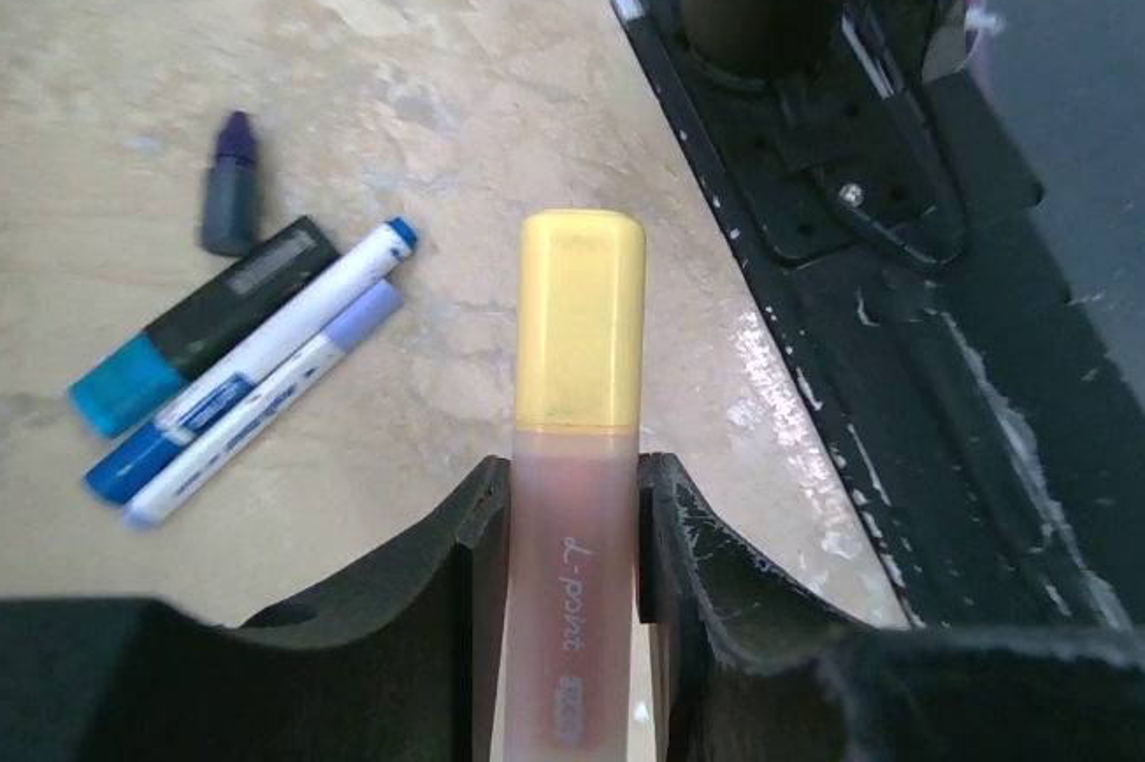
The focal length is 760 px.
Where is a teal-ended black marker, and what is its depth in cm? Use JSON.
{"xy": [195, 350], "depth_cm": 27.1}
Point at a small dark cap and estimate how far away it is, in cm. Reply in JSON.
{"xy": [234, 139], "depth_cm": 29.4}
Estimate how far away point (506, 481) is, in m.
0.13
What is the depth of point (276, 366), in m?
0.28
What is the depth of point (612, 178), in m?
0.31
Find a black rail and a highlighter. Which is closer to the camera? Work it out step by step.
Black rail: pixel (994, 455), depth ≈ 27.1 cm
Highlighter: pixel (578, 323), depth ≈ 12.9 cm
Comparison: 12.9 < 27.1
Closer to the camera: highlighter
